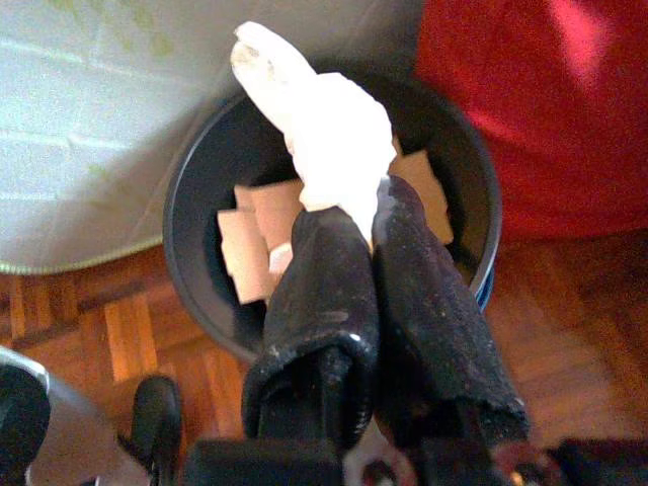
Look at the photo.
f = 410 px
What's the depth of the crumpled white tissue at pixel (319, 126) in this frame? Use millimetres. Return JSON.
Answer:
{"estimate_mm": 87}
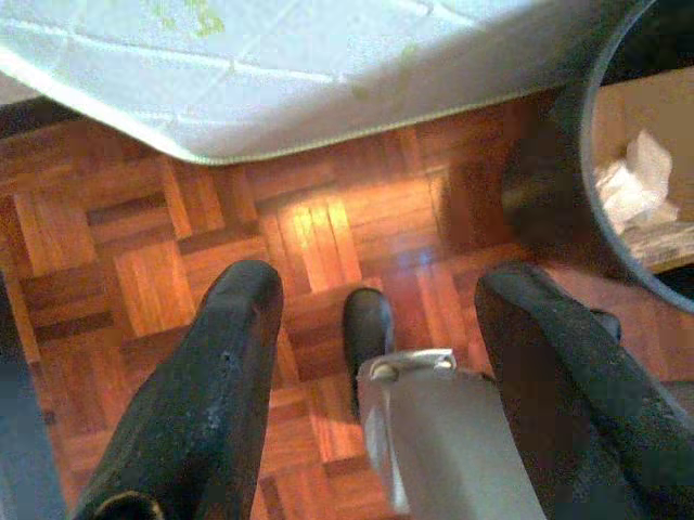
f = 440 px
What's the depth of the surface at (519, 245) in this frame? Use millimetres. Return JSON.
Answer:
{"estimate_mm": 648}
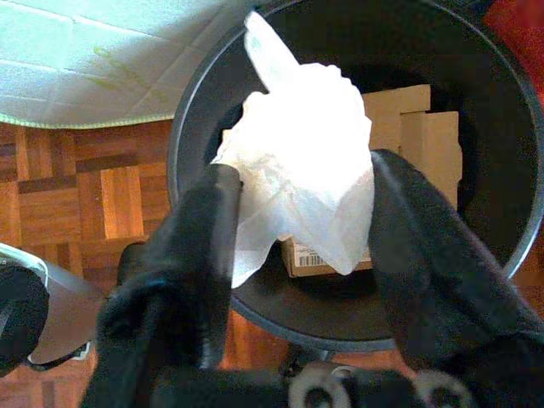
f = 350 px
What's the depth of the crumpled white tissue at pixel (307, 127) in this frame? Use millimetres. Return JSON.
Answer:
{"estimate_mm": 88}
